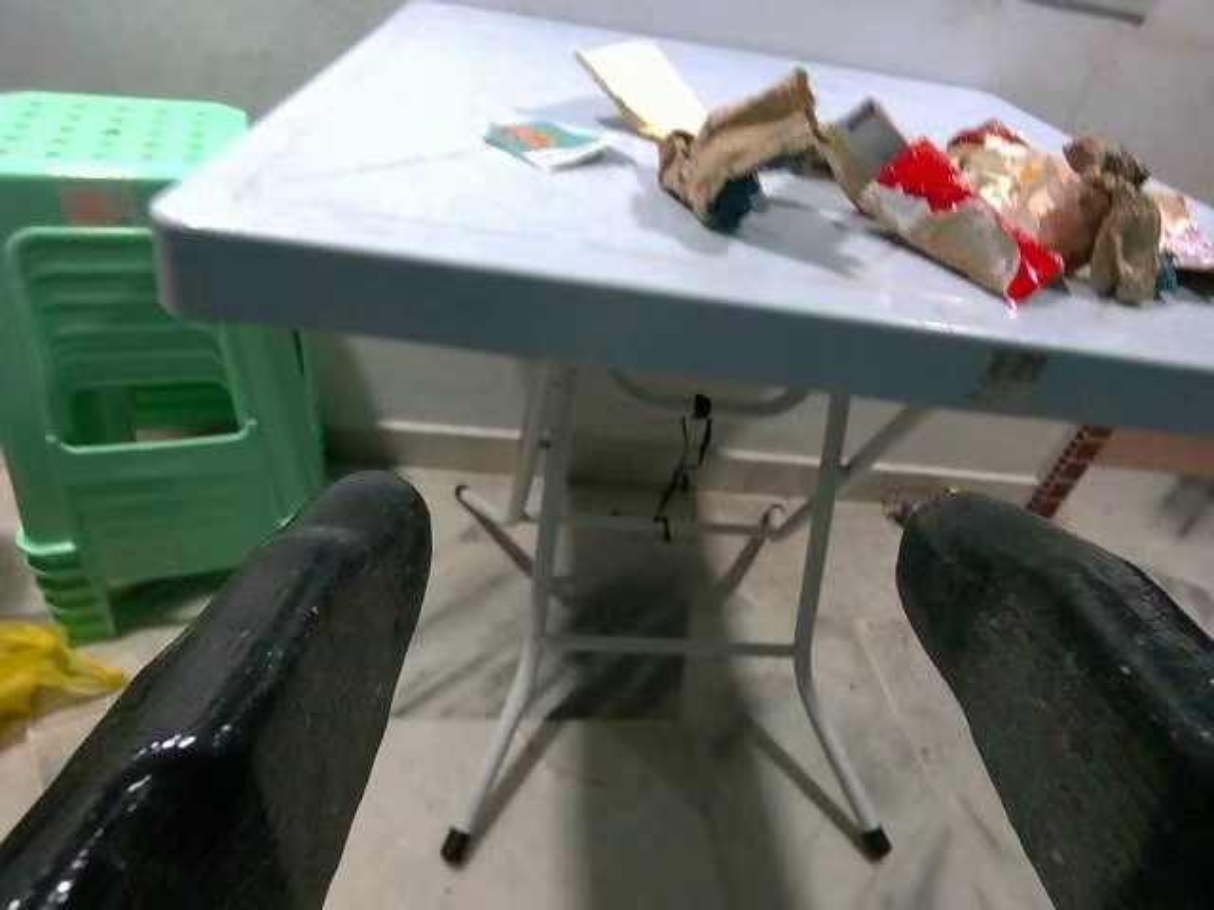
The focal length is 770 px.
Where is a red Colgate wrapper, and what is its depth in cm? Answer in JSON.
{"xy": [920, 198], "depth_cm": 43.6}
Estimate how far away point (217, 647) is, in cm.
6.1
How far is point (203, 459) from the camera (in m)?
0.887
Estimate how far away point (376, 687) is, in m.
0.083
